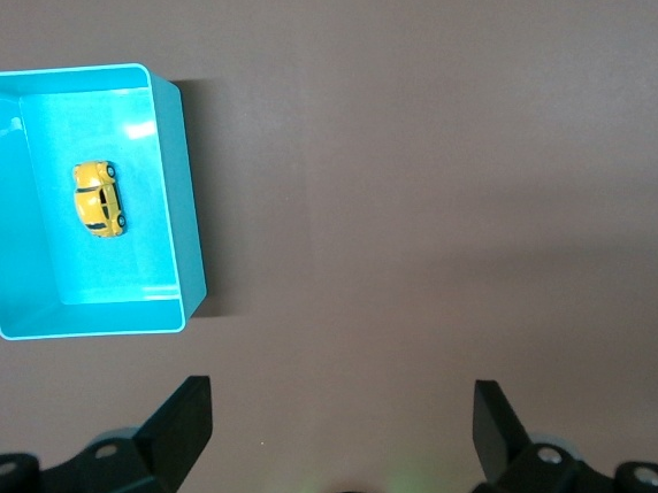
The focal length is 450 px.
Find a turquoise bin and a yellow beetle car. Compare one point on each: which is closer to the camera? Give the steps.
Turquoise bin: at (70, 283), depth ~ 65.1 cm
Yellow beetle car: at (96, 197), depth ~ 59.2 cm
Compare the depths: 59.2 < 65.1
Answer: yellow beetle car
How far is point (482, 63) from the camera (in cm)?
59.1
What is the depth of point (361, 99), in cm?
60.0
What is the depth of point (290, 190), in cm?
62.2
